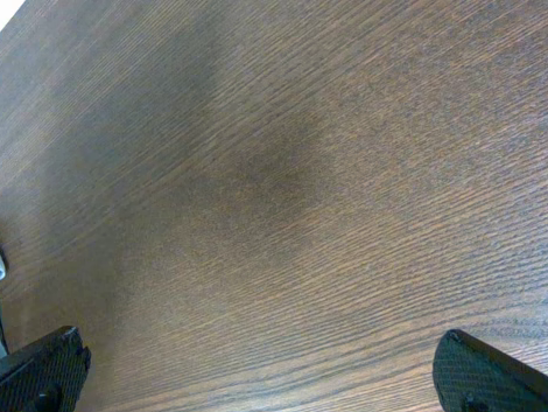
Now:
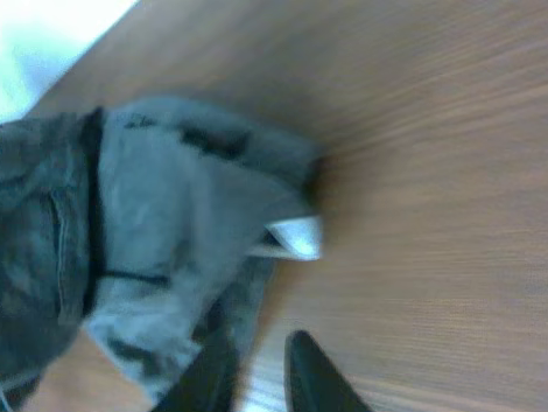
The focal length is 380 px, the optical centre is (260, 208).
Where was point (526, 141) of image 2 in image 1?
[170, 207]
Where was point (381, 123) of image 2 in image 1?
[100, 211]
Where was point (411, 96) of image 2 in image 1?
[111, 189]
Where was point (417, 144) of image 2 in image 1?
[122, 220]
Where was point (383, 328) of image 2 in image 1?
[135, 358]
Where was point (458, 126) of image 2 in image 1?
[139, 204]
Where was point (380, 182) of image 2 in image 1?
[109, 252]
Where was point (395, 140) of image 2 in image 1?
[110, 221]
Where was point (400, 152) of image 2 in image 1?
[115, 228]
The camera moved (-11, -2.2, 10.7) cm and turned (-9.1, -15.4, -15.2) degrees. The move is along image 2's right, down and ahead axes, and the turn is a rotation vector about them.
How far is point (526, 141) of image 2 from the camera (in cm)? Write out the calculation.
Same point in image 1: (170, 207)
Lens distortion: small
With the camera's turn undone = (170, 207) rotated by (9.1, 15.4, 15.2) degrees = (284, 137)
Parallax in x = 284 − 526 = -242 px
Pixels from centre = 284 − 260 = 24 px
Depth = (focal length × move right − pixels from centre × move ahead) / parallax = (380 × (-11) − 24 × 10.7) / (-242) = (-4180 − 256.8) / (-242) = -4436.8 / (-242) = 18.3 cm
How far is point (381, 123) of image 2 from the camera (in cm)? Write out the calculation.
Same point in image 1: (100, 211)
Lens distortion: small
With the camera's turn undone = (100, 211) rotated by (9.1, 15.4, 15.2) degrees = (220, 125)
Parallax in x = 220 − 381 = -161 px
Pixels from centre = 220 − 260 = -40 px
Depth = (focal length × move right − pixels from centre × move ahead) / parallax = (380 × (-11) − (-40) × 10.7) / (-161) = (-4180 − (-428)) / (-161) = -3752 / (-161) = 23.3 cm
